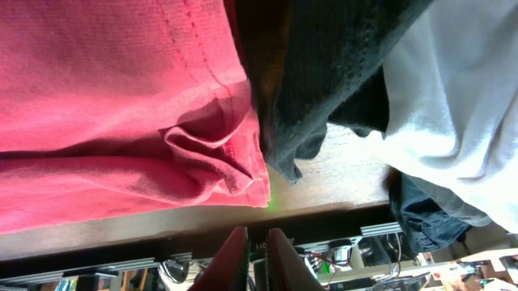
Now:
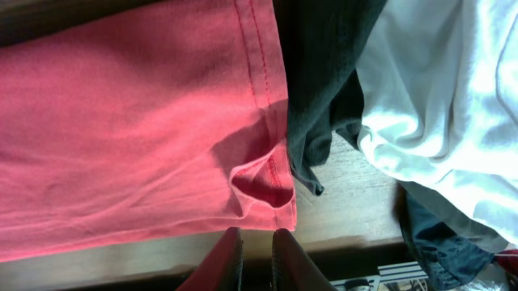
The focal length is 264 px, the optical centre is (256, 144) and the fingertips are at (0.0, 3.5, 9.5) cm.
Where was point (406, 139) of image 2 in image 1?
[434, 157]
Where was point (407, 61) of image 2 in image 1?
[453, 53]
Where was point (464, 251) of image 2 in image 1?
[447, 221]
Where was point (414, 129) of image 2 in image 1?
[448, 150]
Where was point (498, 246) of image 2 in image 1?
[483, 222]
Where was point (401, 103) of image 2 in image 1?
[439, 121]
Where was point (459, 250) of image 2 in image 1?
[443, 221]
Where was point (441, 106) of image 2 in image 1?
[487, 126]
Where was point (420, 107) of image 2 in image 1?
[460, 123]
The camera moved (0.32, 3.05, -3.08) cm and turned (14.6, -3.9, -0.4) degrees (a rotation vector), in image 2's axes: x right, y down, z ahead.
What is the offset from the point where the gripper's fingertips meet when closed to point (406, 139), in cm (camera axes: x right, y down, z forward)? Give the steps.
Same point in image 1: (434, 157)
Lens distortion: small
Corrected for the turn = (434, 157) rotated by (-14.6, 3.9, 0.4) degrees = (471, 231)
Shift in y = 231 − 139 = 92 px
Pixels from centre = 231 − 144 = 87 px
Depth = (focal length × move down − pixels from centre × move ahead) ÷ shift = (264 × 3.05 − 87 × (-3.08)) ÷ 92 = (805.2 − (-267.96)) ÷ 92 = 1073.16 ÷ 92 = 11.7 cm
Right of the camera = (x − centre x) × depth ÷ focal length = (406 − 256) × 11.7 ÷ 264 = 6.6 cm
Down from the camera = (y − centre y) × depth ÷ focal length = (139 − 144) × 11.7 ÷ 264 = -0.2 cm
From the fingertips = (right, down, depth) − fingertips = (6.6, -0.2, 11.7) − (0.0, 3.5, 9.5) = (6.6, -3.7, 2.2) cm
Would closing now pinch that exact spot? no
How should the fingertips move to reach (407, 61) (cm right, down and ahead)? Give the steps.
Same point in image 1: (453, 53)
Lens distortion: small
Corrected for the turn = (453, 53) rotated by (-14.6, 3.9, 0.4) degrees = (471, 122)
Shift in x = 471 − 407 = 64 px
Pixels from centre = 471 − 256 = 215 px
Depth = (focal length × move right − pixels from centre × move ahead) ÷ shift = (264 × 0.32 − 215 × (-3.08)) ÷ 64 = (84.48 − (-662.2)) ÷ 64 = 746.68 ÷ 64 = 11.7 cm
Right of the camera ≈ 6.8 cm
Down from the camera ≈ -3.8 cm
From the fingertips = (right, down, depth) − fingertips = (6.8, -3.8, 11.7) − (0.0, 3.5, 9.5) = (6.8, -7.3, 2.2) cm
Would closing now pinch that exact spot? no
